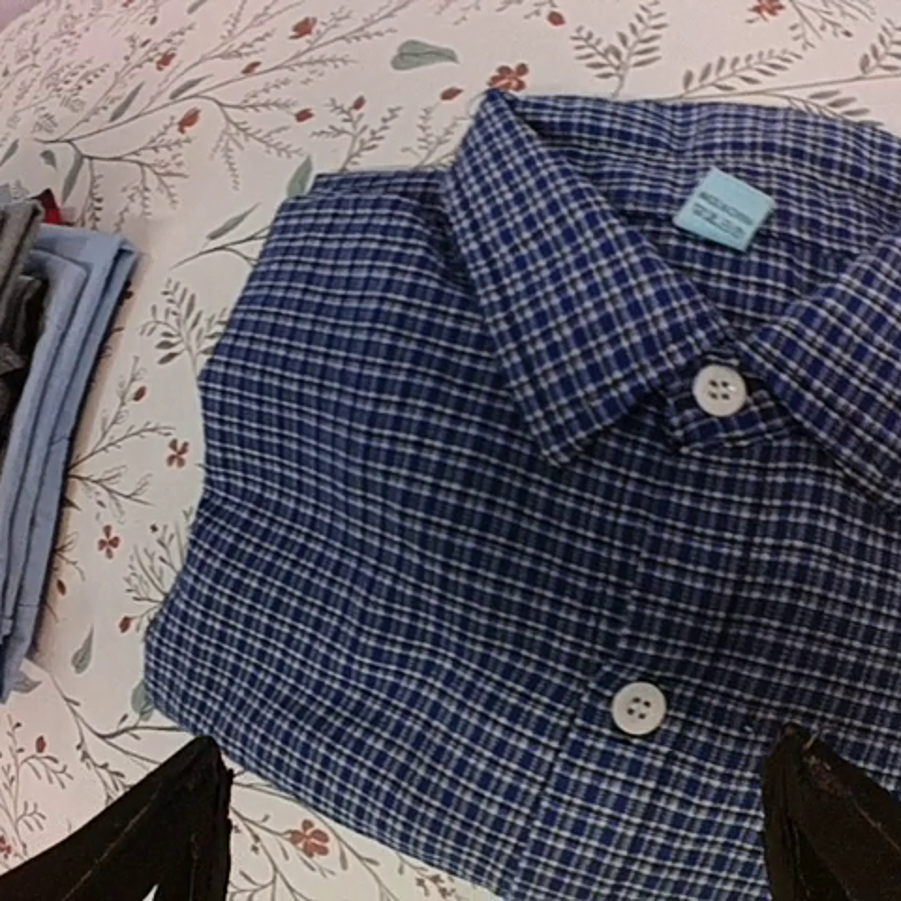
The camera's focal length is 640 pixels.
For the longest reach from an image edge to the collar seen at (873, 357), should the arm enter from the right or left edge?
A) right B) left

B)

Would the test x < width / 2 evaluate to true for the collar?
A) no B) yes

A)

